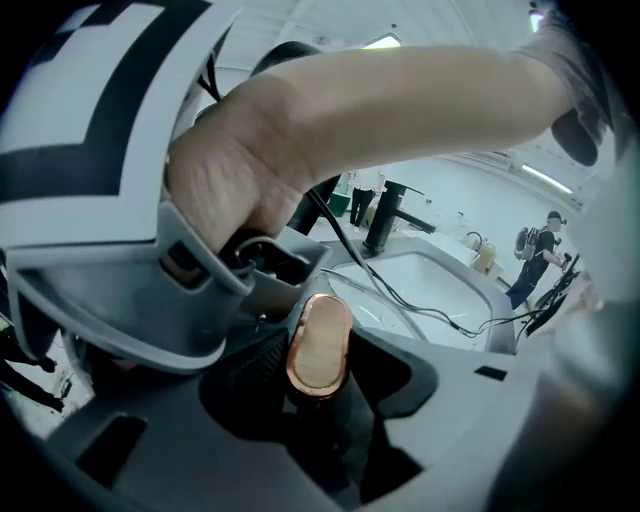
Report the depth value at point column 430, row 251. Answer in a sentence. Relative to the camera, point column 430, row 251 sits at a depth of 50.7 centimeters.
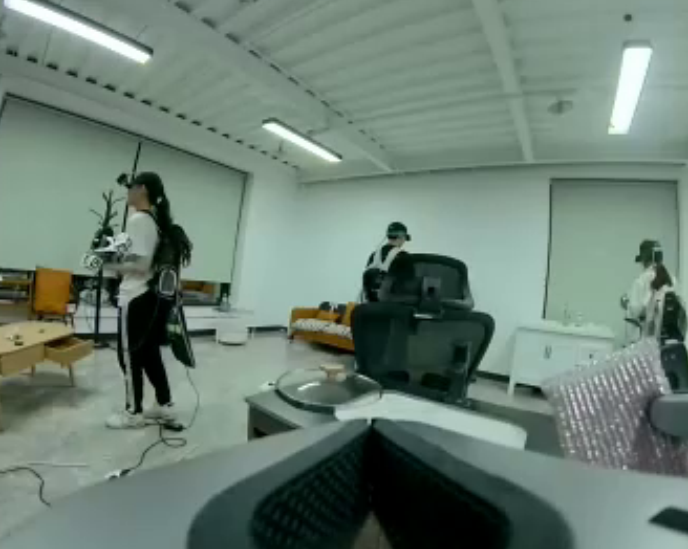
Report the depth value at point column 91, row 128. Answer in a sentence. Relative to the camera, point column 91, row 128 sits at a depth of 309.5 centimeters.
